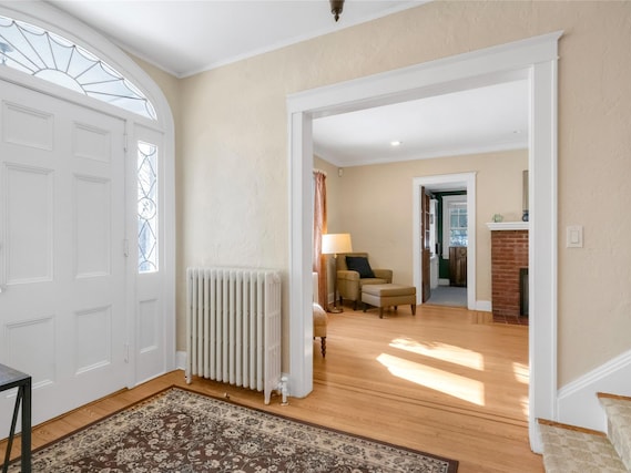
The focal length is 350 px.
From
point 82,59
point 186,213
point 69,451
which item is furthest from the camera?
point 186,213

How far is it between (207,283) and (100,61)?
6.22 feet

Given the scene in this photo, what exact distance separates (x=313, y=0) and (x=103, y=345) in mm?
2871

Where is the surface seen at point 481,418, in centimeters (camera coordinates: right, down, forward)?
(112, 123, 240)

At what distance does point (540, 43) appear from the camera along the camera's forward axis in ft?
6.52

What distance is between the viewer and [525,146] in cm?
557

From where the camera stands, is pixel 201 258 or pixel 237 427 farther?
pixel 201 258

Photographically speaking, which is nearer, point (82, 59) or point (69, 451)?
point (69, 451)

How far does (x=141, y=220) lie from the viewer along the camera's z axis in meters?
2.88

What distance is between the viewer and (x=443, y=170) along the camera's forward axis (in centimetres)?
604

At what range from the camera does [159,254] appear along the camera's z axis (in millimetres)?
3035

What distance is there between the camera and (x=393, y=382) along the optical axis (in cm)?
296

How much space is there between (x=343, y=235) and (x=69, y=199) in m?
4.01

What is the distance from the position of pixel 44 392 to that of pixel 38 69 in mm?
2135

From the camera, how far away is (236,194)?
292 cm

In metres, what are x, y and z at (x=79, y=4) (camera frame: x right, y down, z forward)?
(-1.56, -1.53, 2.22)

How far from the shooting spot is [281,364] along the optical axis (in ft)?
8.92

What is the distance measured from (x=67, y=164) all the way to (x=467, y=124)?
14.7 ft

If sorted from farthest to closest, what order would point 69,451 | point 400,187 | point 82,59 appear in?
point 400,187 → point 82,59 → point 69,451

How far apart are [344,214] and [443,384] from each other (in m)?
4.30

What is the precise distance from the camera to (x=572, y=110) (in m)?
1.94

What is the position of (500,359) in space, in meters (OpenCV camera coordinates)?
(1.85, 1.23, 3.56)

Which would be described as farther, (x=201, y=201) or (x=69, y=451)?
(x=201, y=201)
